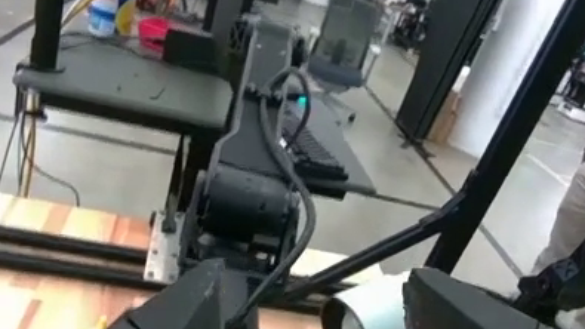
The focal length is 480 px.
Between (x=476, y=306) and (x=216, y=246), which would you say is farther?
(x=216, y=246)

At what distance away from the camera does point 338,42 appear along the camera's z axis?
4150 millimetres

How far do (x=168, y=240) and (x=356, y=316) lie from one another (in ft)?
1.170

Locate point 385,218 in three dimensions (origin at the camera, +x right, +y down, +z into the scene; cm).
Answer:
(59.0, 34.6, 305.5)

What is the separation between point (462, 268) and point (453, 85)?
70.57 inches

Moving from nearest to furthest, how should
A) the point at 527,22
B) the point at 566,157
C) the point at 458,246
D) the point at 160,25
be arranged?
the point at 458,246, the point at 160,25, the point at 527,22, the point at 566,157

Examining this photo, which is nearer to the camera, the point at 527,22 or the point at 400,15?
the point at 527,22

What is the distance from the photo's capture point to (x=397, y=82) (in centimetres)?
526.7

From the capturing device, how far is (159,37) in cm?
121.1

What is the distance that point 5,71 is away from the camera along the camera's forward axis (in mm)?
3229

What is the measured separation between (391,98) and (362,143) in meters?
1.218

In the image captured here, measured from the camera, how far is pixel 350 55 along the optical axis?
4.197 m

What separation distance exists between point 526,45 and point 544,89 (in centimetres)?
370.2

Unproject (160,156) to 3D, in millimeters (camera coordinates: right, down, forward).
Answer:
(-782, -46, 2830)

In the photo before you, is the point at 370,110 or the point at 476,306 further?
the point at 370,110

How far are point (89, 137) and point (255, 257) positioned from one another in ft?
8.841

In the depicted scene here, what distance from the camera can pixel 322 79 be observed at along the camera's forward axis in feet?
13.581

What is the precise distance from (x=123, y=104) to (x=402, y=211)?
100.70 inches

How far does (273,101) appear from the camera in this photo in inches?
16.18

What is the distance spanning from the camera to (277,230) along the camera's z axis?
1.150 ft

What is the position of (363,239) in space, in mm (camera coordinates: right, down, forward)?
(406, 431, 2746)

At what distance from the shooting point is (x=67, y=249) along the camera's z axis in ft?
2.326

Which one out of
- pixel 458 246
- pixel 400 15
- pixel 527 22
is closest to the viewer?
pixel 458 246
